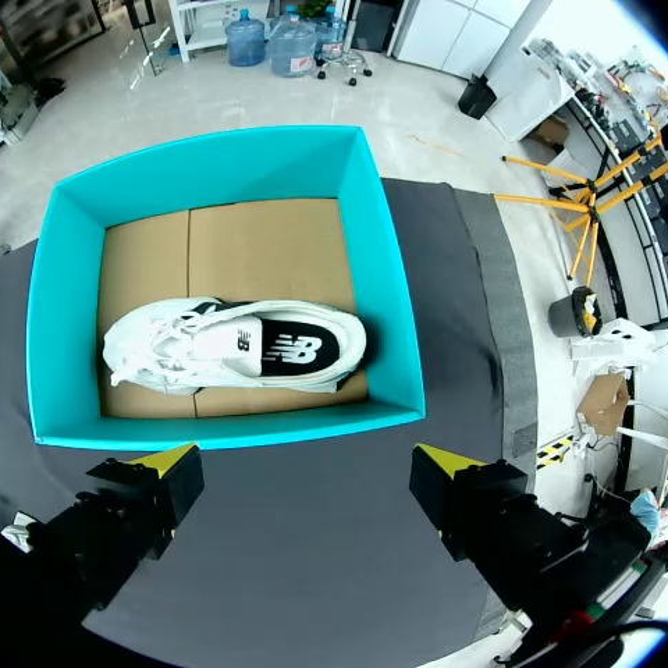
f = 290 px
Which direction should a lid resting on the black insole be shifted in the image to cover the shoe instead, left or right?
left
From the viewpoint of someone looking back toward the camera, is the black insole left of the shoe?
yes
